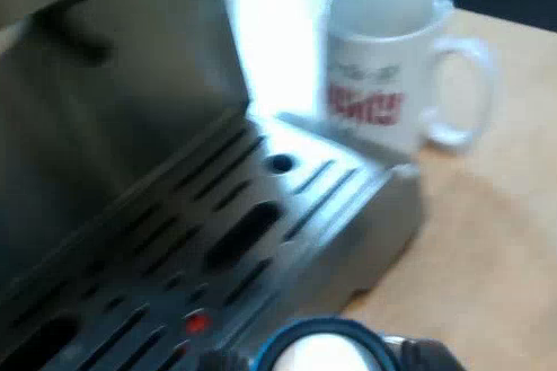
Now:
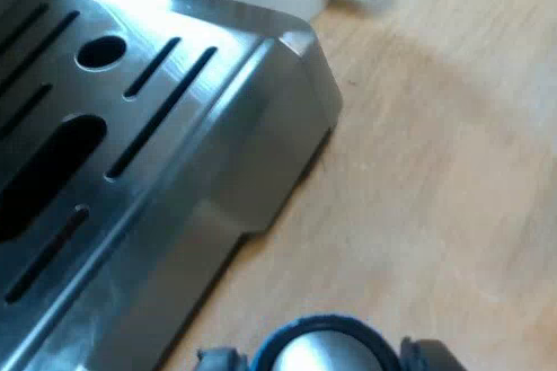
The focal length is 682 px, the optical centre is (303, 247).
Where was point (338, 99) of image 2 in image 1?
[423, 213]
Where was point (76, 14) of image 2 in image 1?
[265, 137]
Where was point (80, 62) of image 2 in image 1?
[268, 168]
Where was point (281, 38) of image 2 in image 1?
[394, 170]
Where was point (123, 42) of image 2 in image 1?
[295, 158]
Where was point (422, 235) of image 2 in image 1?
[473, 309]
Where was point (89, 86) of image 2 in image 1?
[271, 185]
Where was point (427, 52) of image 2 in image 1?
[490, 187]
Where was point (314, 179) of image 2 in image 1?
[401, 263]
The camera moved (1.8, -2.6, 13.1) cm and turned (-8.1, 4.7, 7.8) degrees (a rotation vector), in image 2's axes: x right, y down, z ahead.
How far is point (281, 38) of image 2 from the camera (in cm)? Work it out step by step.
Match in image 1: (394, 170)
Lens distortion: small
Without the rotation = (394, 170) rotated by (8.1, -4.7, -7.8) degrees = (321, 63)
Shift in x = 321 - 281 = 40 px
Pixels from centre = 321 - 303 = 18 px
Depth = (focal length × move right - pixels from centre × move ahead) / shift = (682 × 1.8 - 18 × 13.1) / 40 = (1227.6 - 235.8) / 40 = 991.8 / 40 = 24.8 cm
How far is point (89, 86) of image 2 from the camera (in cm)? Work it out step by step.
Match in image 1: (271, 185)
Lens distortion: small
Without the rotation = (271, 185) rotated by (8.1, -4.7, -7.8) degrees = (198, 94)
Shift in x = 198 - 89 = 109 px
Pixels from centre = 198 - 303 = -105 px
Depth = (focal length × move right - pixels from centre × move ahead) / shift = (682 × 1.8 - (-105) × 13.1) / 109 = (1227.6 - (-1375.5)) / 109 = 2603.1 / 109 = 23.9 cm
